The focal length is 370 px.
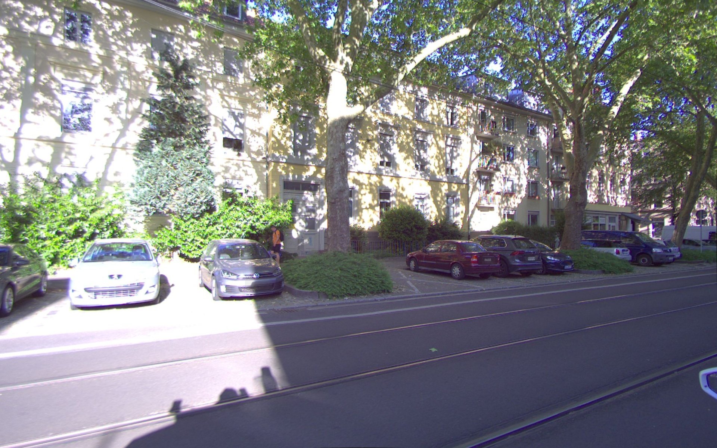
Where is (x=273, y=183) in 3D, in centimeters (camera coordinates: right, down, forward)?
(-499, -238, 2084)

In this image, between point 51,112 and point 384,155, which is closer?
point 51,112

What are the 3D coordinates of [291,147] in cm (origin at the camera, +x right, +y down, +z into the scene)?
(-410, -446, 2144)

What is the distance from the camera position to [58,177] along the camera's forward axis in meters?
16.5

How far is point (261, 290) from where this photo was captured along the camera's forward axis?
9.08m

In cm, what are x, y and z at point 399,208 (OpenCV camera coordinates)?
(234, -106, 2236)

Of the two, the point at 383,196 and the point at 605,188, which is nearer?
the point at 383,196

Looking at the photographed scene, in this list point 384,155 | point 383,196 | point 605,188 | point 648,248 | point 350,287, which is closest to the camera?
point 350,287

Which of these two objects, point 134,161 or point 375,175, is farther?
point 375,175

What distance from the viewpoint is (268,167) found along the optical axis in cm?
2085

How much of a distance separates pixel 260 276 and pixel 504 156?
29.0 m

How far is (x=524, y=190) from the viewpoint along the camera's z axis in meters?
33.8

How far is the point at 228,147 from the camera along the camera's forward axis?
20.6m

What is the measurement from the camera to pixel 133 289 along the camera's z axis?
313 inches

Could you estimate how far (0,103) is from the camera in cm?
1561

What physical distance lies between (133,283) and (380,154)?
65.2ft

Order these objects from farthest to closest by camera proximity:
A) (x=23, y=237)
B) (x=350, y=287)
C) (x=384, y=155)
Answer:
(x=384, y=155) → (x=23, y=237) → (x=350, y=287)

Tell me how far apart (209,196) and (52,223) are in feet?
17.9

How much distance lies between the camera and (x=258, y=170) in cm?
2108

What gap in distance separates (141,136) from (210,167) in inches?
113

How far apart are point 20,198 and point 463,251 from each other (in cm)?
1603

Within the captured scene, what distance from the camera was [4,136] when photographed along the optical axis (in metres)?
15.6

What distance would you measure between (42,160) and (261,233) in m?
10.1
